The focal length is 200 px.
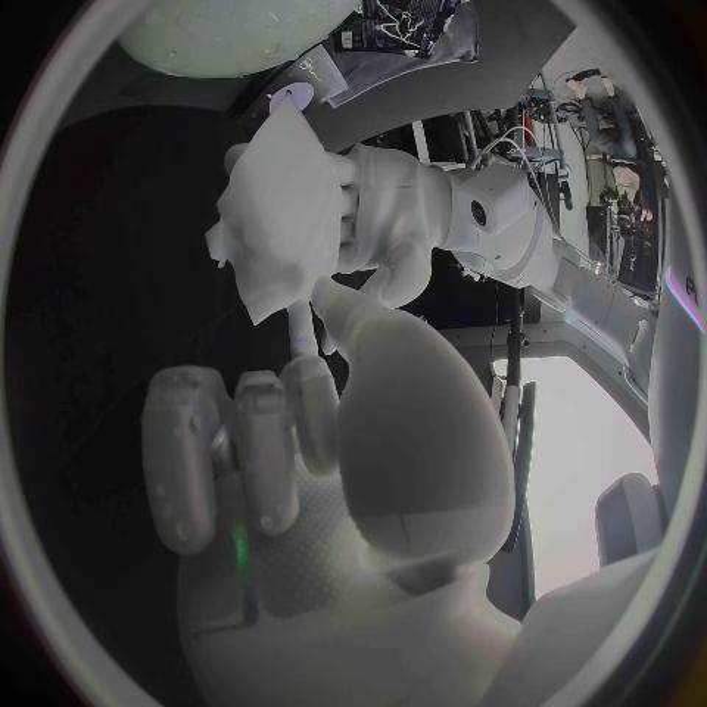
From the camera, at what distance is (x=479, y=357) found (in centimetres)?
251.1

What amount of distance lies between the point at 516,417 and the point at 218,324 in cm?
92.0

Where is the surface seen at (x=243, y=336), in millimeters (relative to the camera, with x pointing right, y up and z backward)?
(-373, 49, -655)

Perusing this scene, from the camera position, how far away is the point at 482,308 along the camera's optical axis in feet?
9.602

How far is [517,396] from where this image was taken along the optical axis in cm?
44.3

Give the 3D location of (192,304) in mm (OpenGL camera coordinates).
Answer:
(-456, 116, -470)

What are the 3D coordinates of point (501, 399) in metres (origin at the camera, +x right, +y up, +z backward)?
(0.455, -0.110, -0.480)

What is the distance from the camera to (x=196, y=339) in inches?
19.16

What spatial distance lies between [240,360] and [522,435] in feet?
2.906

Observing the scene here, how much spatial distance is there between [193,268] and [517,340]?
1.037 m

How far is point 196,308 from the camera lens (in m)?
0.484

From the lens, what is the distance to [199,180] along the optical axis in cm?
43.3

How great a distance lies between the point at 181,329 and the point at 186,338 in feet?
0.080

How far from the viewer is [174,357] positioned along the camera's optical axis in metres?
0.422

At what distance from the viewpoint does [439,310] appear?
331.0cm

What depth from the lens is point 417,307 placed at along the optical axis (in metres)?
3.461

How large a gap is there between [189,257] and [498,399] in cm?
96.8
